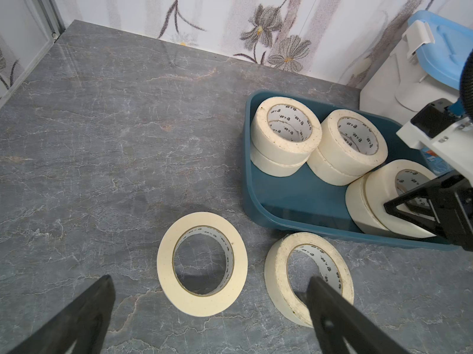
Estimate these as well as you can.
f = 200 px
Looking at the fingertips, which is closer: the roll at column 204, row 223 or the shallow dark teal plastic tray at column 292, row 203?
A. the roll B. the shallow dark teal plastic tray
Answer: A.
